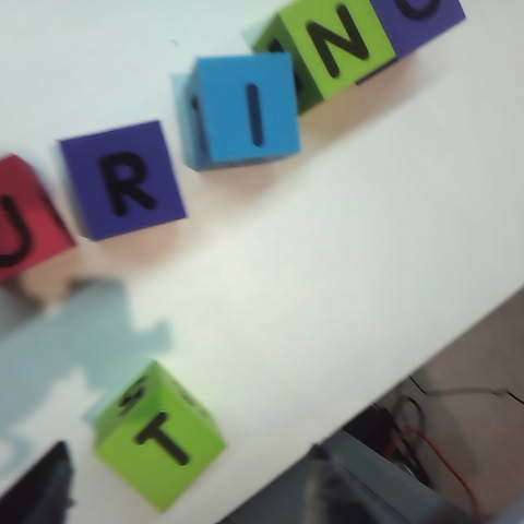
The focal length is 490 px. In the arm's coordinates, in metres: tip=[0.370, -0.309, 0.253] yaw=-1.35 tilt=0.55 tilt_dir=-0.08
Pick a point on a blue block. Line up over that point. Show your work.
Blue block: pixel (121, 171)
Where the gripper would land: (157, 327)
Gap right in the image: about -0.021 m
Gap up in the image: about 0.083 m
Image right, in the arm's axes = (cos(yaw), sin(yaw)) = (cos(-1.35), sin(-1.35)) = (0.219, -0.976)
Image up, in the arm's axes = (-sin(yaw), cos(yaw)) = (0.976, 0.219)
Move = gap right * image right + gap up * image up = -0.021 * (0.219, -0.976) + 0.083 * (0.976, 0.219) = (0.076, 0.039) m
Goal = tip + move = (0.370, -0.309) + (0.076, 0.039) = (0.446, -0.270) m
Distance to move = sqrt(0.076^2 + 0.039^2) = 0.085 m
Lined up before the move (within 0.02 m)? 0.085 >= 0.02, so no
